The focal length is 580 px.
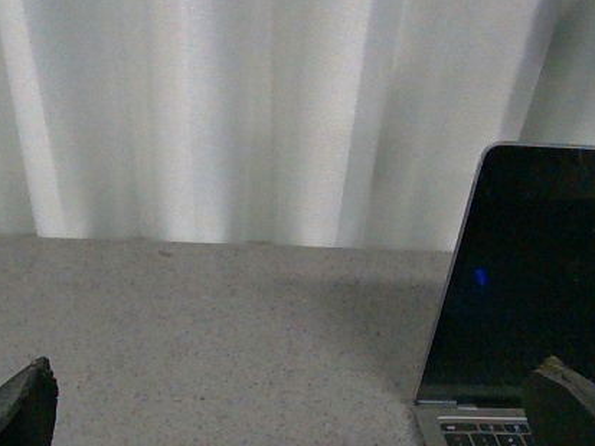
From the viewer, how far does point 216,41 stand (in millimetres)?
530

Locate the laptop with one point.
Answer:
(556, 338)

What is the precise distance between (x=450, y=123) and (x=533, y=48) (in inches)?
3.97

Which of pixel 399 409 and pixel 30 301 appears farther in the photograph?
pixel 30 301

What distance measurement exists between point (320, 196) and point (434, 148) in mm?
133

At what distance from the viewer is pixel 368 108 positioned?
57.2 centimetres

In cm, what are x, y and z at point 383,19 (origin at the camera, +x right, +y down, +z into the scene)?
(7.5, -18.0, 53.0)

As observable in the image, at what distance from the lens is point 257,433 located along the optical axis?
0.402m

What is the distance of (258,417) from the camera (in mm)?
416

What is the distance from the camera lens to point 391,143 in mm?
622

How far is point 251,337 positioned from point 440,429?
17.0 cm

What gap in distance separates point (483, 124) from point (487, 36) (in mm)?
84

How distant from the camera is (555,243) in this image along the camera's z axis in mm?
378

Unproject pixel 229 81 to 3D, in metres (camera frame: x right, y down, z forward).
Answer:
(-0.066, -0.135, 0.556)

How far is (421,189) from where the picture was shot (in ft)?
2.181

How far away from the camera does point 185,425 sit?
0.400m

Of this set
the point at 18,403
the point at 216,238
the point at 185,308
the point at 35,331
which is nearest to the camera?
the point at 18,403

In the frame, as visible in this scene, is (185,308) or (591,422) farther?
(185,308)
